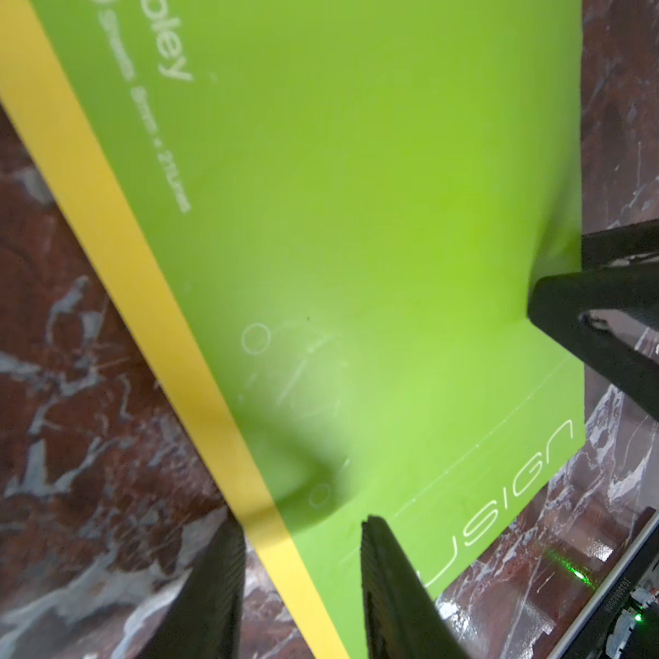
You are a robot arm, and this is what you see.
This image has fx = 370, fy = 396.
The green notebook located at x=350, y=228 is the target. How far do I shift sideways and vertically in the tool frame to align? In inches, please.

0.4 in right and 2.7 in up

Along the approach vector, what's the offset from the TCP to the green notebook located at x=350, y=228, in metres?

approx. 0.024 m

